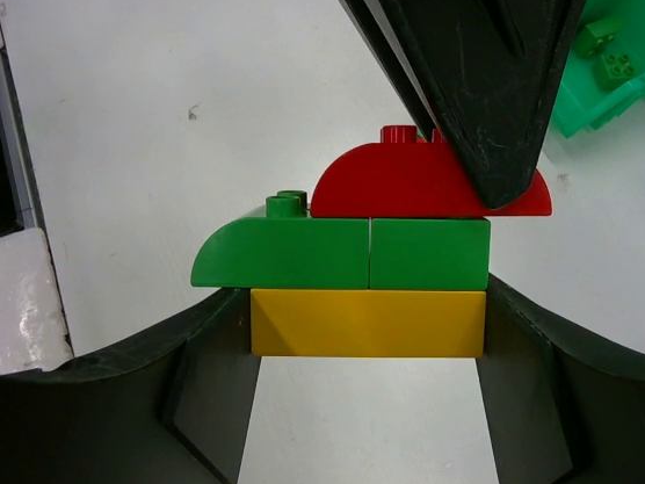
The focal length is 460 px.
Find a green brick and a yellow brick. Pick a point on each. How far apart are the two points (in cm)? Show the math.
Green brick: pixel (419, 254), depth ≈ 12.1 cm
Yellow brick: pixel (377, 324), depth ≈ 12.3 cm
Difference in the image plane ≈ 2.2 cm
Depth difference = 12.3 - 12.1 = 0.2 cm
Total distance = sqrt(difference in the image plane^2 + depth difference^2) = sqrt(2.2^2 + 0.2^2) = 2.2 cm
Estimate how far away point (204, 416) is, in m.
0.092
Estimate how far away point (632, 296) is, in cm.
39.5
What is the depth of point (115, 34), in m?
0.453
